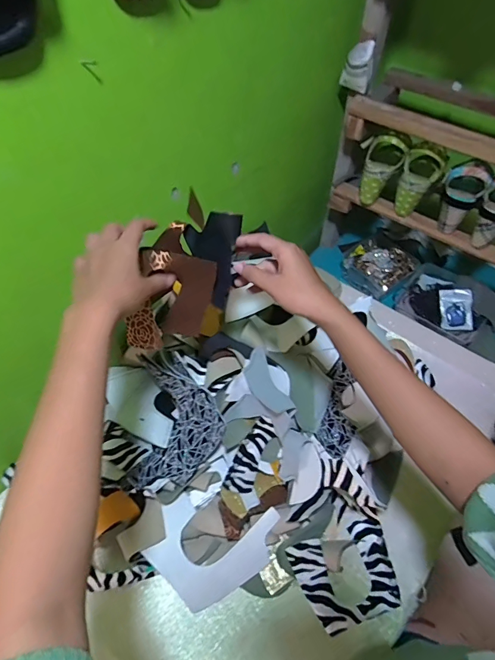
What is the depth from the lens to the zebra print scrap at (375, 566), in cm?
58.7
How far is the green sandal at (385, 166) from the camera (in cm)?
86.8
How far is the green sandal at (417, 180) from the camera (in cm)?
85.1
